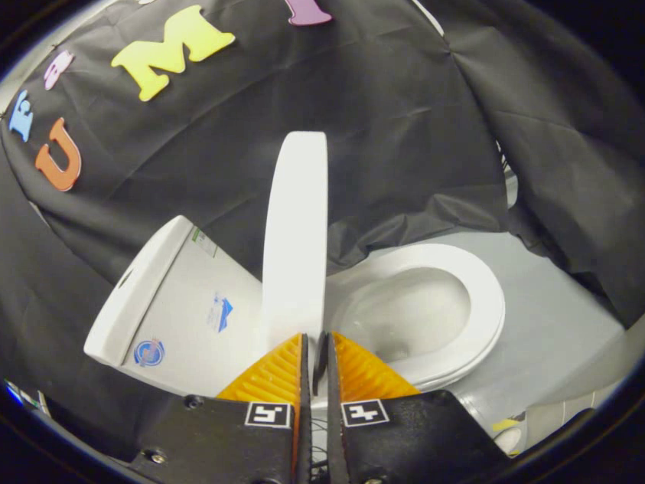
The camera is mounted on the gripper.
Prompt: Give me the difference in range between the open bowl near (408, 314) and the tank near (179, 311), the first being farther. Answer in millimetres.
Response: The gap is 120 mm.

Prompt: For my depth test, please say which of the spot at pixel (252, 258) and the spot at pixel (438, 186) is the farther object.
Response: The spot at pixel (252, 258) is farther.

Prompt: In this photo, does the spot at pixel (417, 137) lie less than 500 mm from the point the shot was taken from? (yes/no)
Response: No

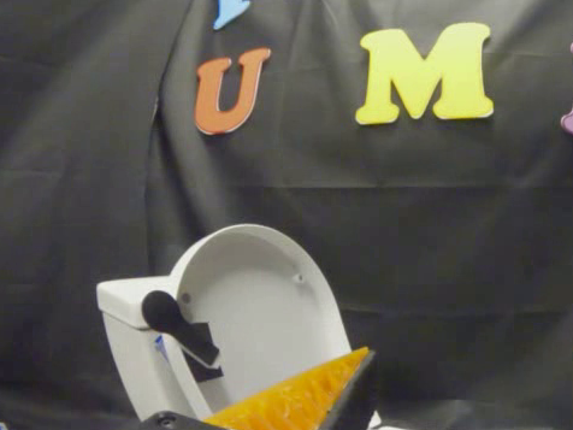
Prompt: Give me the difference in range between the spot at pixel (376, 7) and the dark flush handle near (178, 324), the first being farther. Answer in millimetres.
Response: The gap is 671 mm.

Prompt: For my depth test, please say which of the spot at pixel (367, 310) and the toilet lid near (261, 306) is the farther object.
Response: The spot at pixel (367, 310) is farther.

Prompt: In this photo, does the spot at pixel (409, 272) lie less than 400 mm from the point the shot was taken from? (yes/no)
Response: No

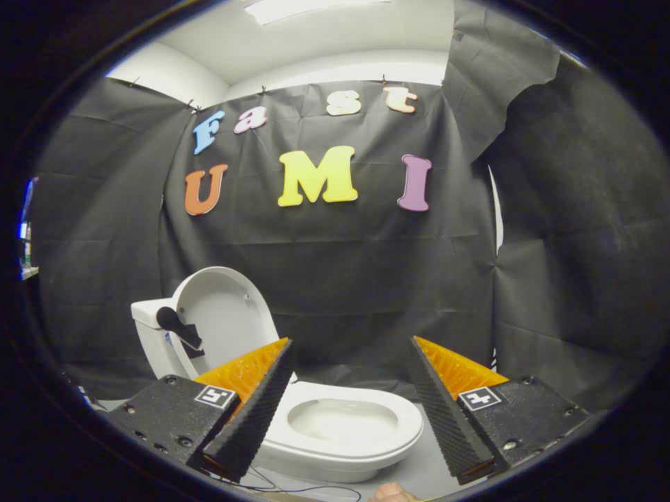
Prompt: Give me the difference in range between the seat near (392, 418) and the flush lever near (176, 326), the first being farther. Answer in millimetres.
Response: The gap is 63 mm.

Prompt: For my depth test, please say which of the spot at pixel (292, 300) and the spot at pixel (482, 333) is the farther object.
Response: The spot at pixel (292, 300) is farther.

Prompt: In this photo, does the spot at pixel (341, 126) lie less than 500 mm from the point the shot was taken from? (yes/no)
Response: No

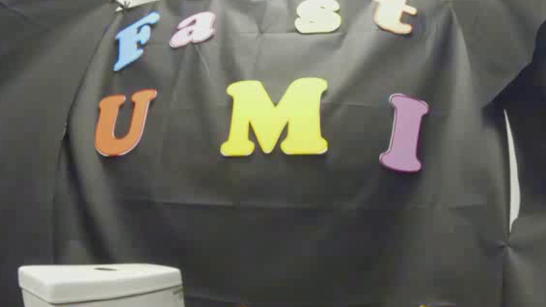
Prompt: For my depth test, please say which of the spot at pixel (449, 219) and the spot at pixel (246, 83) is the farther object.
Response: The spot at pixel (246, 83) is farther.

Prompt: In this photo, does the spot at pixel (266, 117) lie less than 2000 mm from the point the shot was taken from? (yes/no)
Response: Yes

